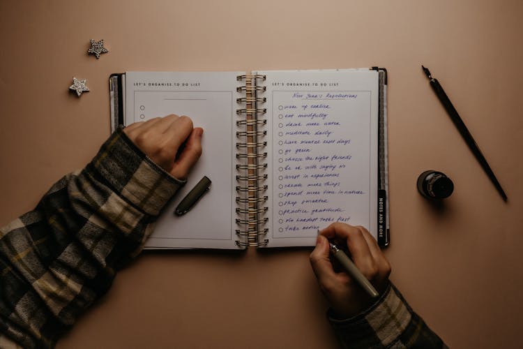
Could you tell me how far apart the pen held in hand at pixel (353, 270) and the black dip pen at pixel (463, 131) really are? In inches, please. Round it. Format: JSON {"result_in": 9}
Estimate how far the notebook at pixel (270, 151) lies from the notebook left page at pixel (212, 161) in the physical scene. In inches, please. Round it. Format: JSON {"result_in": 3}
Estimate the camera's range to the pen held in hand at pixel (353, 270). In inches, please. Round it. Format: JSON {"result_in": 14}
